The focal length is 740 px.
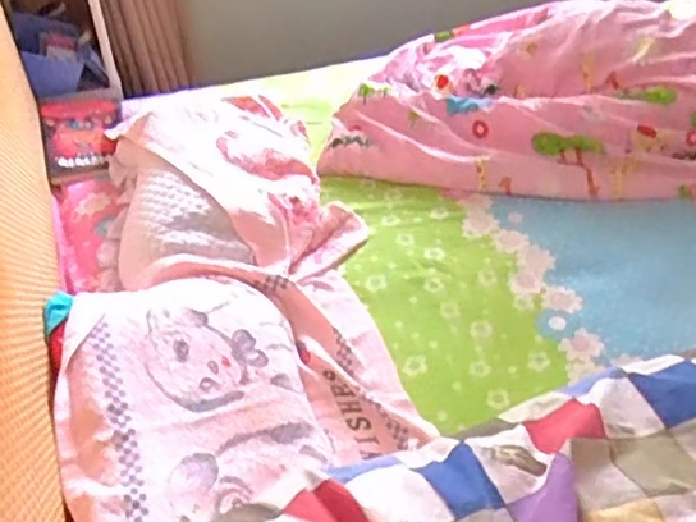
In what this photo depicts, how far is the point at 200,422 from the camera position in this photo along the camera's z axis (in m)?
0.794

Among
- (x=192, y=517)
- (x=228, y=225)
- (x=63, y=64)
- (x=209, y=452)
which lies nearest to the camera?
(x=192, y=517)

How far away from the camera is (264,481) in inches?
30.02

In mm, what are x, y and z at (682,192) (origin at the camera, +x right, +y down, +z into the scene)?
(553, -113, 1218)

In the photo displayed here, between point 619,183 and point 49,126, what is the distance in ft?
3.423

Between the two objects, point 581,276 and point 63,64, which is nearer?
point 581,276

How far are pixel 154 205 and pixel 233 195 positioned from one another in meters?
0.116

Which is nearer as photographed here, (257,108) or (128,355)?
(128,355)

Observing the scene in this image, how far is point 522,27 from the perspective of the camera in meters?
1.554

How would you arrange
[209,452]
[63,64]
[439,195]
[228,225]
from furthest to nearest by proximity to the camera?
[63,64] > [439,195] > [228,225] > [209,452]

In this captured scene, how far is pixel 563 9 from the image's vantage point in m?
1.475

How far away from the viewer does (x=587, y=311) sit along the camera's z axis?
1.030m

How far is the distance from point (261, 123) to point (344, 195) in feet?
0.673

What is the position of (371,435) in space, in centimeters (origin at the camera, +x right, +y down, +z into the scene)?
(2.8, 20.8, 87.8)

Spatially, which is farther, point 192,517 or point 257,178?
point 257,178

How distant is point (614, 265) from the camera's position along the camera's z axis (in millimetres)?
1091

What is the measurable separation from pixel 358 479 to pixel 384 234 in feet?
1.871

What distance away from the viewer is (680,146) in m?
1.240

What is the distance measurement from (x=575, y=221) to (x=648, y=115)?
224mm

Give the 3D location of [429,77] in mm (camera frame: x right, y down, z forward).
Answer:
(165, -373, 1497)

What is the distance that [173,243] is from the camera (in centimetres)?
102.1

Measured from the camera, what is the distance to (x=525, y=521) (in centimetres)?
68.1

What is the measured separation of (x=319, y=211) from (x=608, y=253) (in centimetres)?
44.5
